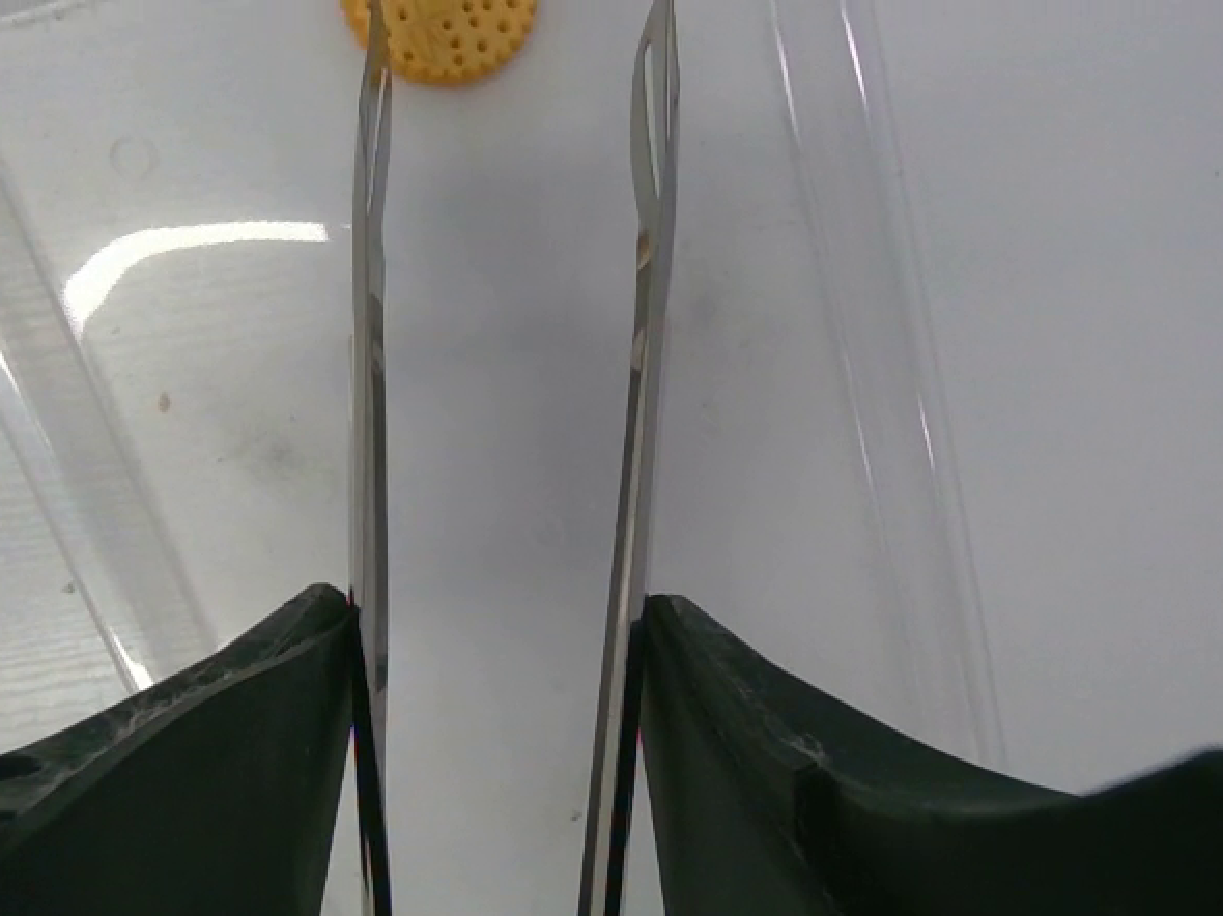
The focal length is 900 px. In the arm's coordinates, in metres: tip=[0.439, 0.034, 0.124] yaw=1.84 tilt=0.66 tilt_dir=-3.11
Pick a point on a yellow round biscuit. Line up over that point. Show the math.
Yellow round biscuit: pixel (459, 40)
Where the gripper would land: (429, 467)
Gap right in the picture ≈ 0.007 m
Gap up in the picture ≈ 0.111 m
Picture right, in the arm's axes = (cos(yaw), sin(yaw)) = (cos(1.84), sin(1.84)) = (-0.266, 0.964)
Picture up, in the arm's axes = (-sin(yaw), cos(yaw)) = (-0.964, -0.266)
Move = gap right · picture right + gap up · picture up = 0.007 · (-0.266, 0.964) + 0.111 · (-0.964, -0.266) = (-0.109, -0.023) m
New position = tip + move = (0.439, 0.034) + (-0.109, -0.023) = (0.330, 0.011) m
Length of the move = √((-0.109)² + (-0.023)²) = 0.111 m
Lined up already (within 0.02 m)? 0.111 ≥ 0.02, so no
